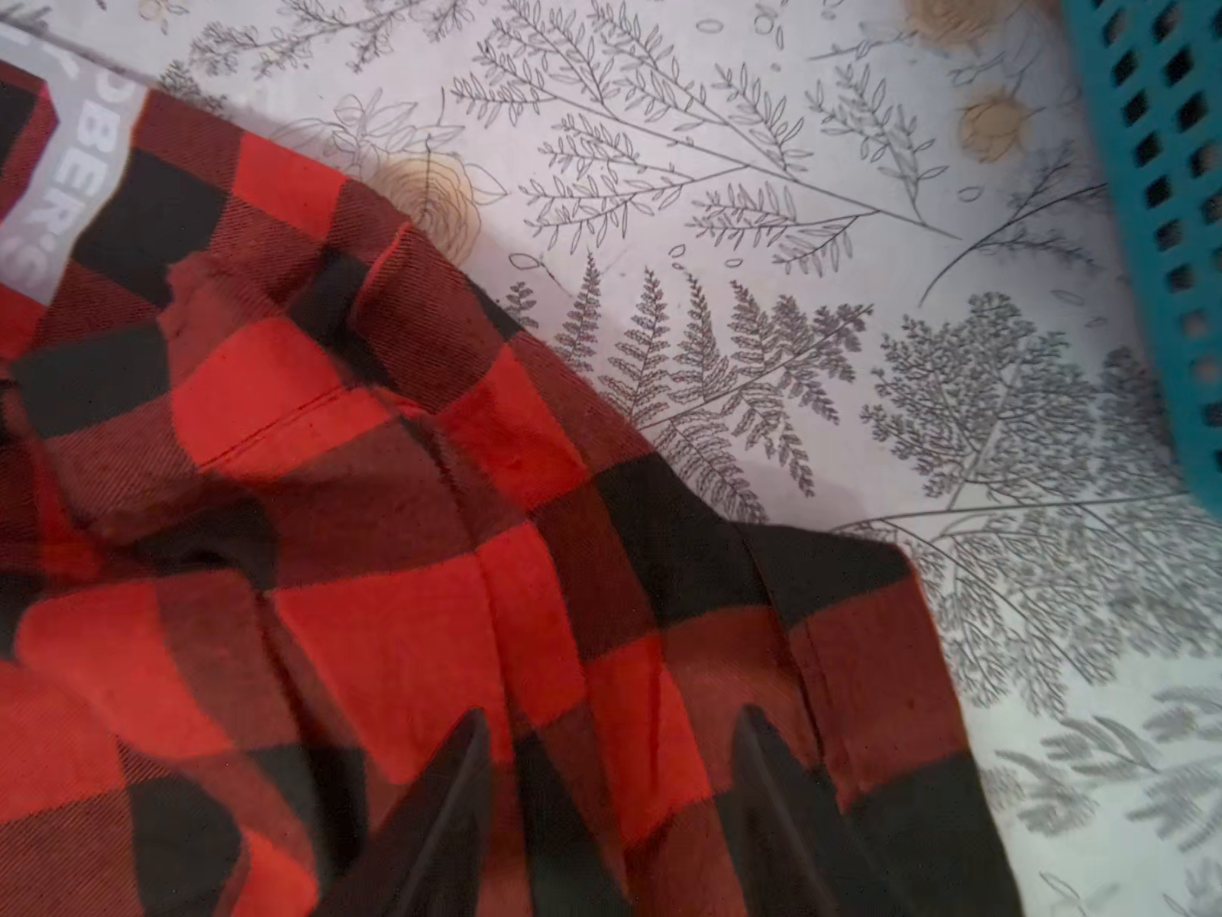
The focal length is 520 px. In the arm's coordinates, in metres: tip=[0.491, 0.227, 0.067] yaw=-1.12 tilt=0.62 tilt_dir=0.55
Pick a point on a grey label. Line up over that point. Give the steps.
Grey label: pixel (98, 100)
Where the gripper would land: (617, 678)
Error right in the picture ≈ -0.165 m
Error up in the picture ≈ 0.166 m
Picture right, in the arm's axes = (cos(yaw), sin(yaw)) = (cos(-1.12), sin(-1.12)) = (0.436, -0.900)
Picture up, in the arm's axes = (-sin(yaw), cos(yaw)) = (0.900, 0.436)
Move = error right * picture right + error up * picture up = -0.165 * (0.436, -0.900) + 0.166 * (0.900, 0.436) = (0.077, 0.221) m
New position = tip + move = (0.491, 0.227) + (0.077, 0.221) = (0.568, 0.448) m
Length of the move = sqrt(0.077^2 + 0.221^2) = 0.234 m
Lined up already (within 0.02 m)? 0.234 >= 0.02, so no
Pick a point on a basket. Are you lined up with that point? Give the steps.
Basket: pixel (1218, 84)
Where the gripper would land: (617, 678)
Error right in the picture ≈ 0.131 m
Error up in the picture ≈ 0.123 m
Picture right, in the arm's axes = (cos(yaw), sin(yaw)) = (cos(-1.12), sin(-1.12)) = (0.436, -0.900)
Picture up, in the arm's axes = (-sin(yaw), cos(yaw)) = (0.900, 0.436)
Move = error right * picture right + error up * picture up = 0.131 * (0.436, -0.900) + 0.123 * (0.900, 0.436) = (0.168, -0.064) m
New position = tip + move = (0.491, 0.227) + (0.168, -0.064) = (0.659, 0.163) m
Length of the move = sqrt(0.168^2 + (-0.064)^2) = 0.180 m
Lined up (within 0.02 m)? 0.180 >= 0.02, so no
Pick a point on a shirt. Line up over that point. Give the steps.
Shirt: pixel (276, 520)
Where the gripper would land: (617, 678)
Error right in the picture ≈ -0.082 m
Error up in the picture ≈ 0.039 m
Picture right, in the arm's axes = (cos(yaw), sin(yaw)) = (cos(-1.12), sin(-1.12)) = (0.436, -0.900)
Picture up, in the arm's axes = (-sin(yaw), cos(yaw)) = (0.900, 0.436)
Move = error right * picture right + error up * picture up = -0.082 * (0.436, -0.900) + 0.039 * (0.900, 0.436) = (-0.001, 0.091) m
New position = tip + move = (0.491, 0.227) + (-0.001, 0.091) = (0.490, 0.318) m
Length of the move = sqrt((-0.001)^2 + 0.091^2) = 0.091 m
Lined up already (within 0.02 m)? 0.091 >= 0.02, so no
